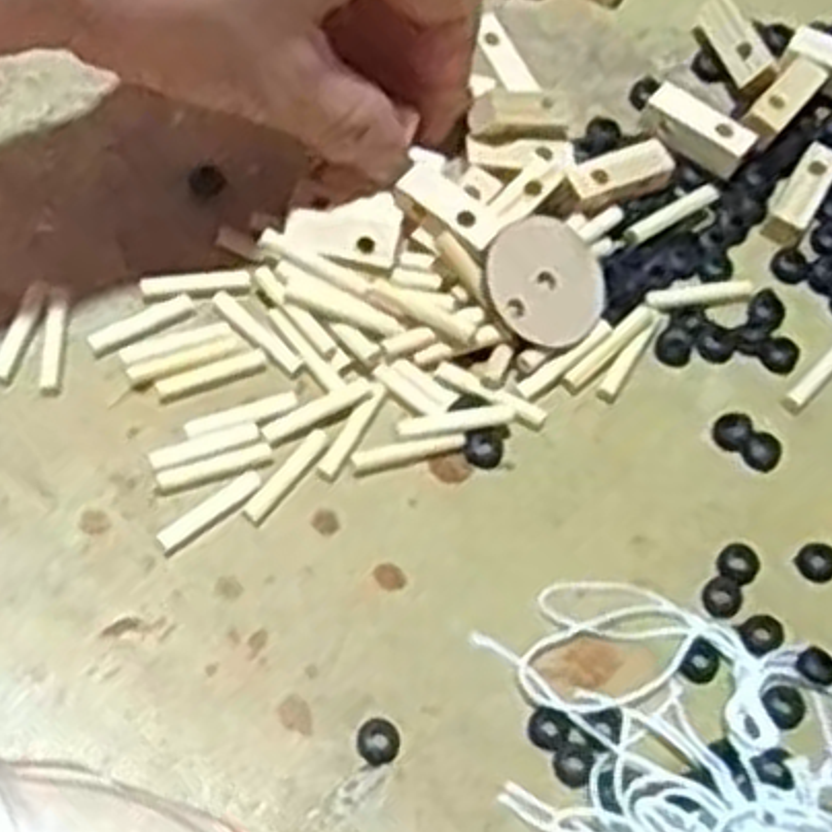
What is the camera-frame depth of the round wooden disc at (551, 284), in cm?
36.0
